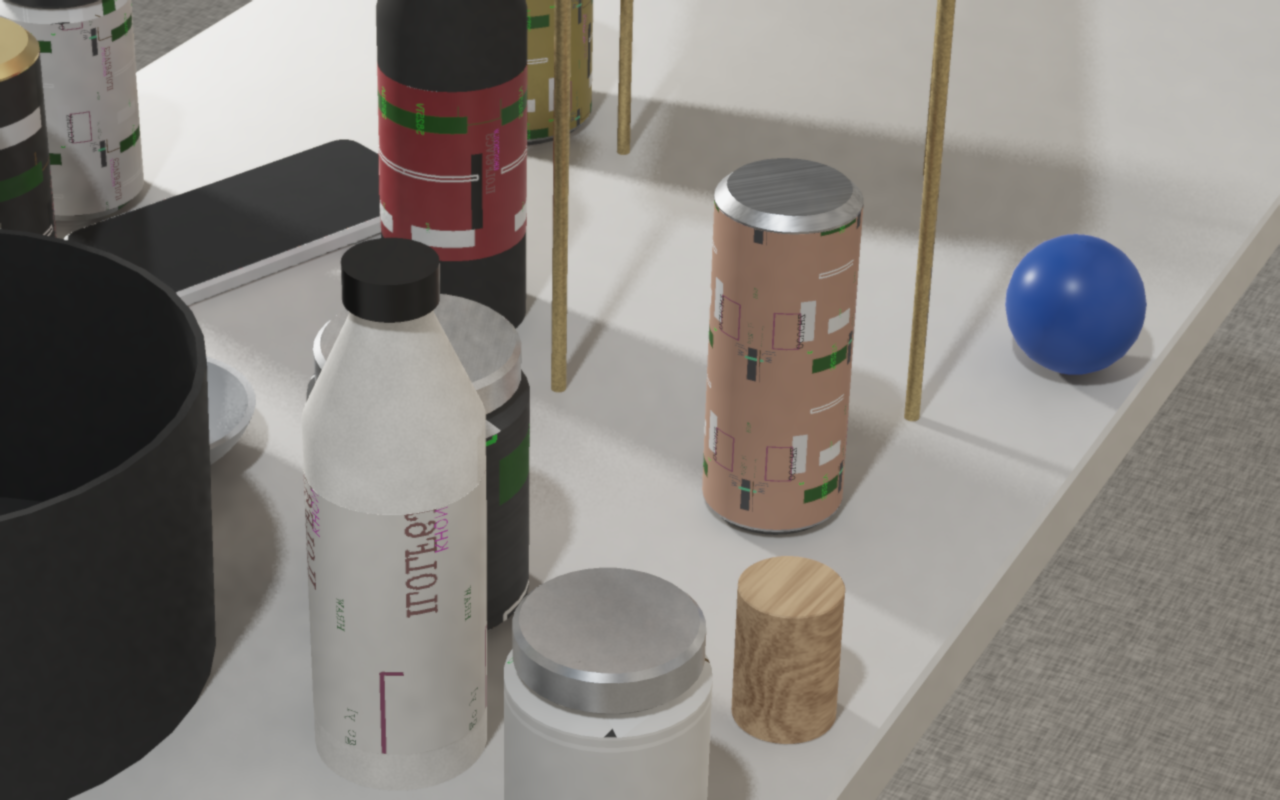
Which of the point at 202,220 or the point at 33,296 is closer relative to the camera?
the point at 33,296

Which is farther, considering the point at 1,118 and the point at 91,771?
the point at 1,118

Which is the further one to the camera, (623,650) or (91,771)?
(91,771)

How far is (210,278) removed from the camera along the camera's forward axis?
1.228 metres

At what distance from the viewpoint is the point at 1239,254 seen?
1289 mm

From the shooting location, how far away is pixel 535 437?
114.3 cm

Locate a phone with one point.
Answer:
(250, 221)

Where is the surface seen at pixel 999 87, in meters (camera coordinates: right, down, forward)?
(0.175, -0.152, 1.426)

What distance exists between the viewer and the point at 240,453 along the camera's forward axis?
1128 millimetres

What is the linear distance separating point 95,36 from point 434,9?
0.189 metres

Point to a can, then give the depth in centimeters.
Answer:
(780, 344), 104.2 centimeters

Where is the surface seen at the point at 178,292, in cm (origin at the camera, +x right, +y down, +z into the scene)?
(-19.2, -4.5, 121.8)

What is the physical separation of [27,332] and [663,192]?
362 millimetres

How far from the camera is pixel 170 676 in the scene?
0.968 m

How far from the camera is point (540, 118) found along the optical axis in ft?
4.430

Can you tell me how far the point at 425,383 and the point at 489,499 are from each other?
0.370ft

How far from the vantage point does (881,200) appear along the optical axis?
1.321m

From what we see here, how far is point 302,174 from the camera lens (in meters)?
1.312

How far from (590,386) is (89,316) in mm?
225
